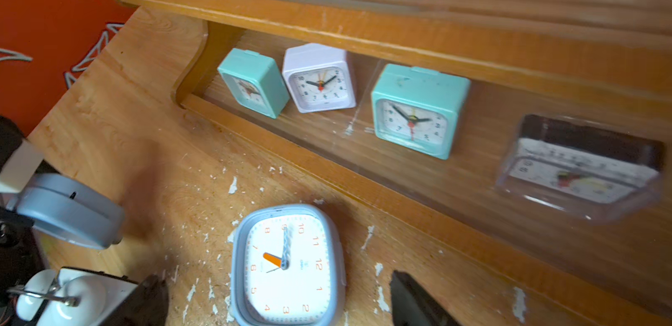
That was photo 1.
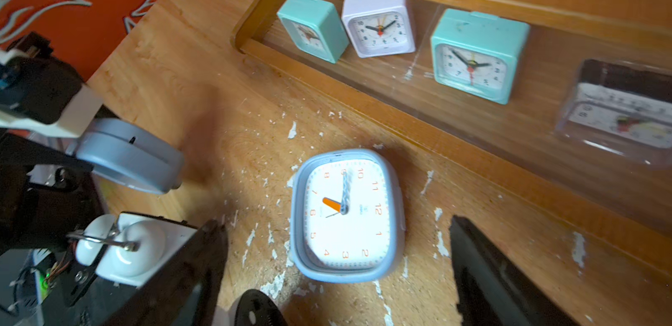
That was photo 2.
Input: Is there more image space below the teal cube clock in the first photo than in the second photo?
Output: no
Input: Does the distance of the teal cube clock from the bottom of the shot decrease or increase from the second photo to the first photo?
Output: decrease
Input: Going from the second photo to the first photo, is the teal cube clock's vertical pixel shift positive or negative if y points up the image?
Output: negative
